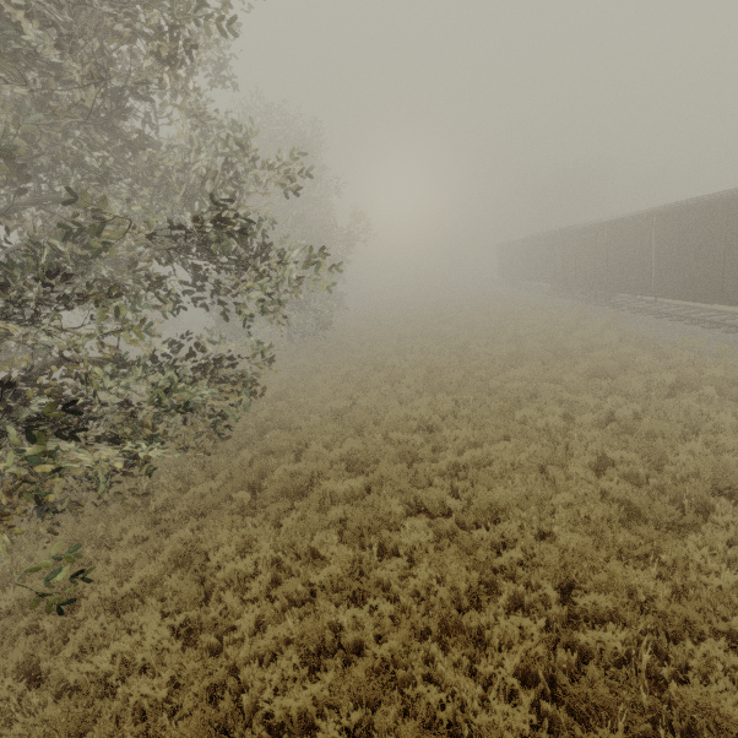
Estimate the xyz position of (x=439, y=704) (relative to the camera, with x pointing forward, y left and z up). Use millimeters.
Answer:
(4247, -765, -3652)

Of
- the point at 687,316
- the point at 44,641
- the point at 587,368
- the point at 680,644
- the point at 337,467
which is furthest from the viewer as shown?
the point at 687,316

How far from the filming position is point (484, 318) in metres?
27.6

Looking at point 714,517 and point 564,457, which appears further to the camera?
point 564,457

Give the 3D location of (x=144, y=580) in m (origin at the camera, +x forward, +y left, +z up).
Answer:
(6.76, 3.91, -3.67)

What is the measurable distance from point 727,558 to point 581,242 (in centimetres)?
2286

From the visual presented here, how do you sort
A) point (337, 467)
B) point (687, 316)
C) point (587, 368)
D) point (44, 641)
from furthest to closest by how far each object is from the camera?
point (687, 316) > point (587, 368) > point (337, 467) > point (44, 641)

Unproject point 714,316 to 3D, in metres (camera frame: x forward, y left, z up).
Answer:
(17.13, -15.00, 2.25)

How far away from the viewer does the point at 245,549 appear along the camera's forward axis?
690 centimetres

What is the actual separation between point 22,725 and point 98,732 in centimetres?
156

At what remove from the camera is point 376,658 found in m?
5.13

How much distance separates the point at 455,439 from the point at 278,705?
7.64 meters

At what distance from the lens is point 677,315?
17.8 metres

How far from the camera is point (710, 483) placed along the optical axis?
7.19m

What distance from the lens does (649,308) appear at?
19.9 metres

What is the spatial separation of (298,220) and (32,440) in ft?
74.3

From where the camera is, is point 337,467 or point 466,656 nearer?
point 466,656

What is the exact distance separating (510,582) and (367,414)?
7582mm

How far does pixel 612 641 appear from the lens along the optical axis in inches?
175

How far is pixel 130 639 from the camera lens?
5.36 meters

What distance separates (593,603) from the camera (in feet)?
17.4

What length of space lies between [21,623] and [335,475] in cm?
594
